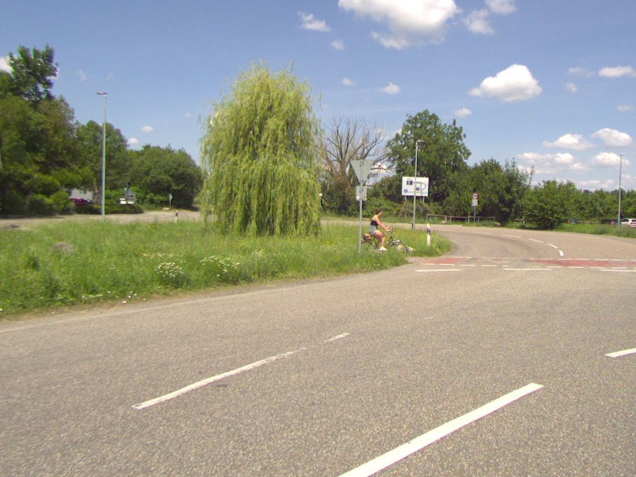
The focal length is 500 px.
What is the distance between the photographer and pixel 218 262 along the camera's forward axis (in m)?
10.9

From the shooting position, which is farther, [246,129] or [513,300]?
[246,129]

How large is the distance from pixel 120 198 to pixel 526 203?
49543 millimetres

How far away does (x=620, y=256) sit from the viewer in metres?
19.2

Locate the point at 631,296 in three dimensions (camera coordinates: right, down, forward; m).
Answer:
(5.87, 1.05, 9.17)

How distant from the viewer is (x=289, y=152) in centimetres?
2651

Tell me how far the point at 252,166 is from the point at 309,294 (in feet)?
57.1

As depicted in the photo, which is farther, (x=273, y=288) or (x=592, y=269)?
(x=592, y=269)

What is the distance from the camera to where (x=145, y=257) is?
468 inches

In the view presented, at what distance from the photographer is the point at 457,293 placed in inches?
386

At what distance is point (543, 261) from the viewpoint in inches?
665

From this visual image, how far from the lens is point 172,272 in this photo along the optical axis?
32.5 feet

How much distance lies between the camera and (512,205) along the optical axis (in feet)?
155

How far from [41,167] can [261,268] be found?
4379 cm

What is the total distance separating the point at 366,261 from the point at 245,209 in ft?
46.4

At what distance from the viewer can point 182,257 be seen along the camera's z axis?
11.3m

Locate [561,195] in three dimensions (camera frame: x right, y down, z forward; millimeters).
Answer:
(20696, -3532, 41741)

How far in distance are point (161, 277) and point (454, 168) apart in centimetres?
6638

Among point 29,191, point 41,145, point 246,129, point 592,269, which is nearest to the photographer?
point 592,269

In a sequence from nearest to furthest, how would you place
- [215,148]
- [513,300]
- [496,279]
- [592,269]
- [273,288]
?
[513,300] < [273,288] < [496,279] < [592,269] < [215,148]

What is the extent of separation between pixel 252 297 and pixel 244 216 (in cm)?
1816

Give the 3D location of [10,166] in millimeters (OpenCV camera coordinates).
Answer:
(-21248, -4802, 36046)

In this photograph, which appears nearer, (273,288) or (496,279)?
(273,288)
